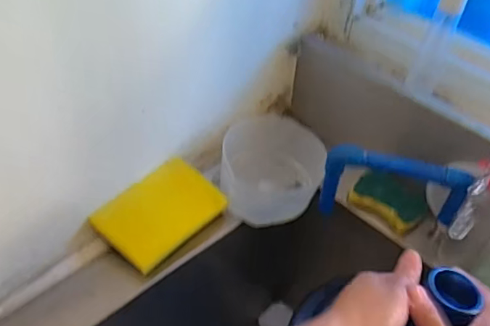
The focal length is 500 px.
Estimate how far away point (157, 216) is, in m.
0.62
